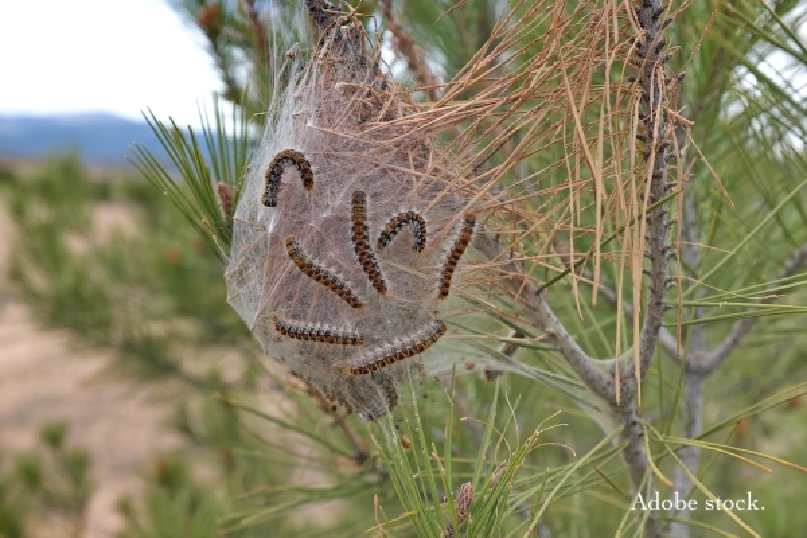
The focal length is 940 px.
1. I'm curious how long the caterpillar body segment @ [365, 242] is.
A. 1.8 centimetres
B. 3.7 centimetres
B
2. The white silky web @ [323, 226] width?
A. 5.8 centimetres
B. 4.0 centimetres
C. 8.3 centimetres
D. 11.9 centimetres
C
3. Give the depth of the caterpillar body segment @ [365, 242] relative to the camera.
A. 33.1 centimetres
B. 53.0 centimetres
A
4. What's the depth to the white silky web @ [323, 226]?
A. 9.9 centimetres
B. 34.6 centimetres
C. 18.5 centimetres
B
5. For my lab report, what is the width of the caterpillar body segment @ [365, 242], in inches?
0.2 inches
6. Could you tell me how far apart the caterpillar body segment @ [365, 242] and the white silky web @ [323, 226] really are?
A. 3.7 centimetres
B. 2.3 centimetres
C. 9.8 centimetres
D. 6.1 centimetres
B
